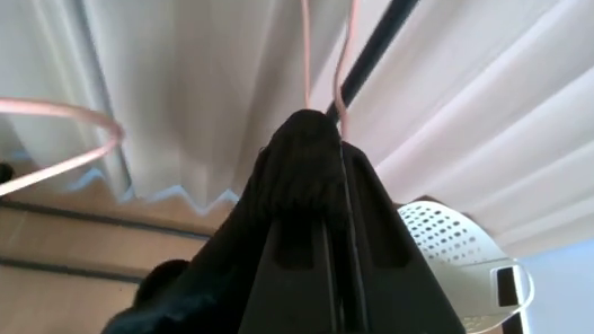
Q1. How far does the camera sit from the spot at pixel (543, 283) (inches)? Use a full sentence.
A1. The spot at pixel (543, 283) is at a depth of 48.8 inches.

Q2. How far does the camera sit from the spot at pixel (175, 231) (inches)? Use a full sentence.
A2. The spot at pixel (175, 231) is at a depth of 47.6 inches.

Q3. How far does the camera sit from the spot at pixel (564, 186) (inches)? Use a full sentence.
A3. The spot at pixel (564, 186) is at a depth of 34.8 inches.

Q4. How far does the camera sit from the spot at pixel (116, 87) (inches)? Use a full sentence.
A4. The spot at pixel (116, 87) is at a depth of 28.2 inches.

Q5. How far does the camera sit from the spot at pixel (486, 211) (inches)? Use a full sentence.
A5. The spot at pixel (486, 211) is at a depth of 42.7 inches.

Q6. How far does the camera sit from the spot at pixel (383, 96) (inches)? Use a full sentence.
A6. The spot at pixel (383, 96) is at a depth of 27.8 inches.

